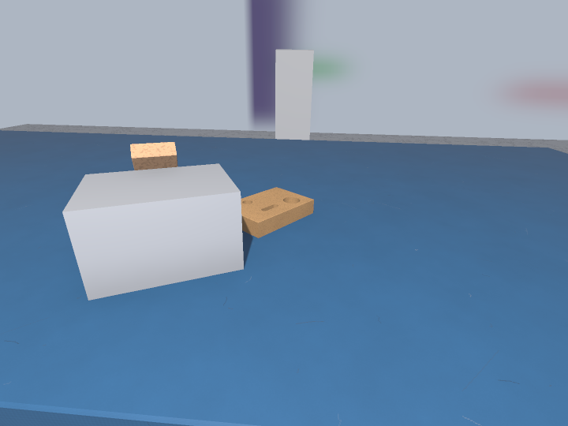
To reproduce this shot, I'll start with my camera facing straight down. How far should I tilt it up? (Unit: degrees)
66 degrees.
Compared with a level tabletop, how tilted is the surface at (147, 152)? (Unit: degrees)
36 degrees.
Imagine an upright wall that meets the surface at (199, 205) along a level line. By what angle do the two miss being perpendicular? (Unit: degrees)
90 degrees.
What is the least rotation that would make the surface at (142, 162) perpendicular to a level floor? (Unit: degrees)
34 degrees.
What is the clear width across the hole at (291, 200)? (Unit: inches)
0.9 inches.
